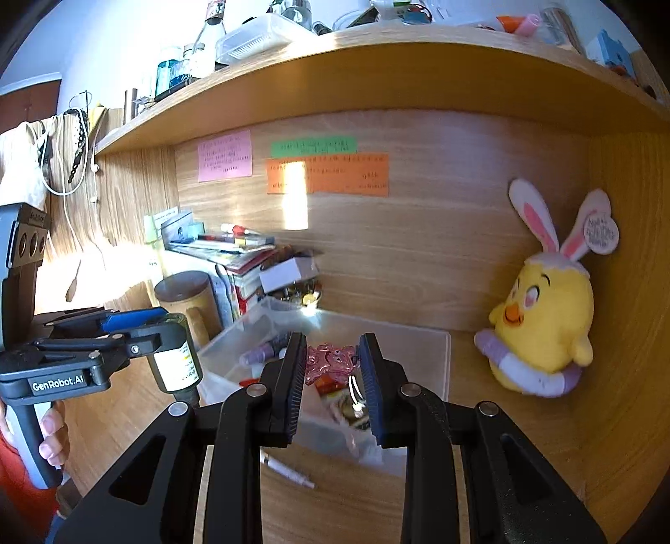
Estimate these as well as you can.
**Camera distance of the bin at column 444, row 364? Roughly is fine. Write numbers in words.**
twenty-four centimetres

**Camera distance of the bottle at column 176, row 364? Roughly is fine. Write numbers in words.**
fourteen centimetres

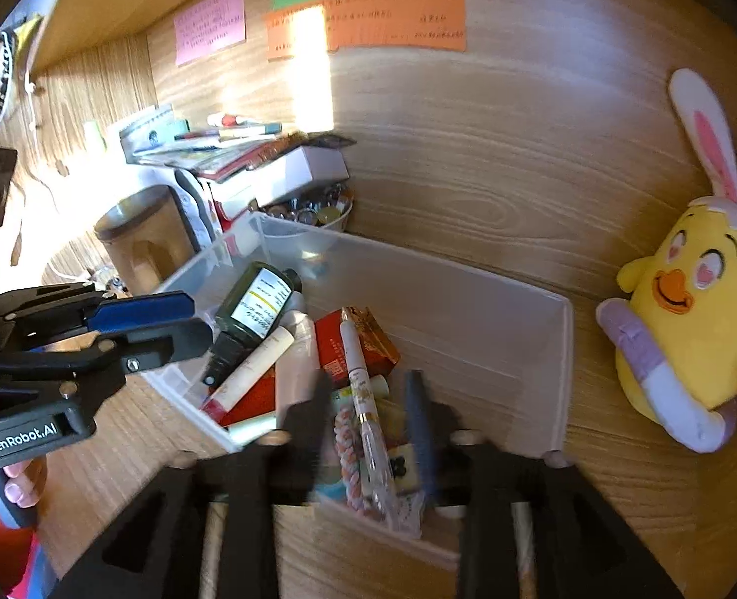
**Camera distance of the white pen at column 360, row 373? Roughly is fine. Write numbers in words.**
eighteen centimetres

**Camera distance of the red box at column 337, row 348? Roughly is fine. Write numbers in words.**
twenty centimetres

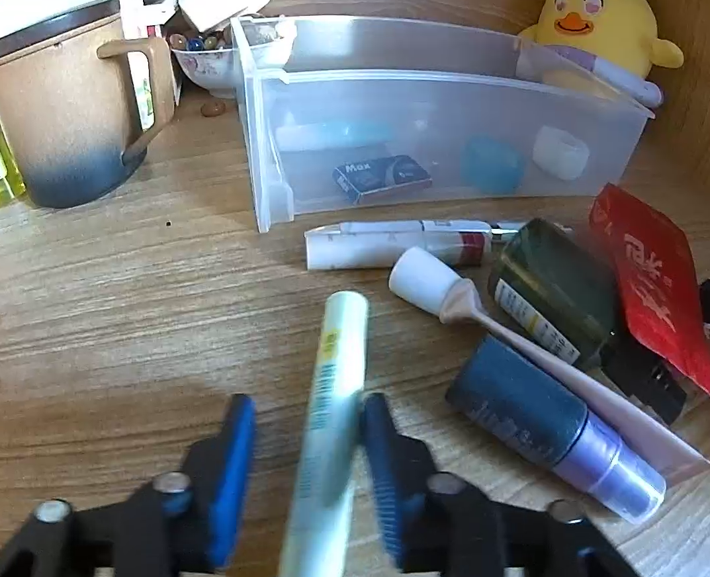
**Camera distance of the yellow plush chick at column 602, row 23? Roughly is fine. Write numbers in words.**
twenty-nine centimetres

**Camera distance of the dark green bottle at column 556, row 288? Roughly is fine. Write numbers in words.**
fourteen centimetres

